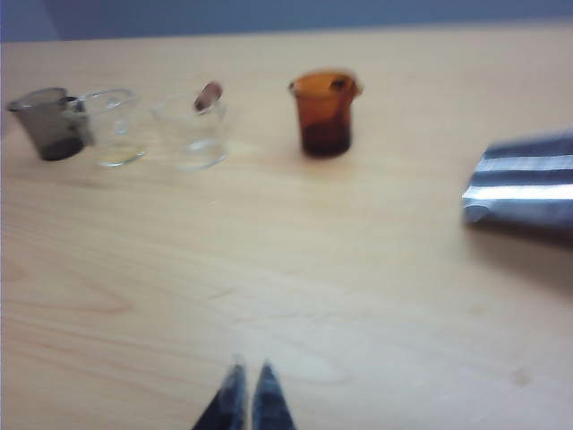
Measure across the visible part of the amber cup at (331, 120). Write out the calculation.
Real span ≈ 8.2 cm
Opposite edges: (321, 70), (339, 155)
Span in pixels = √((339 − 321)² + (155 − 70)²) = 87 px
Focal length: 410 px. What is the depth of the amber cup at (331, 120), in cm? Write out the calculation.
Depth = focal length × real span ÷ span in pixels = 410 × 8.2 ÷ 87 = 38.6 cm
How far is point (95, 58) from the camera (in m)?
0.749
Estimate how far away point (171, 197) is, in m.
0.361
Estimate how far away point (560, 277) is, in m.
0.245
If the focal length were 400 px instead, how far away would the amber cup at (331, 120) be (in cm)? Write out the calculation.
Depth = focal length × real span ÷ span in pixels = 400 × 8.2 ÷ 87 = 37.7 cm
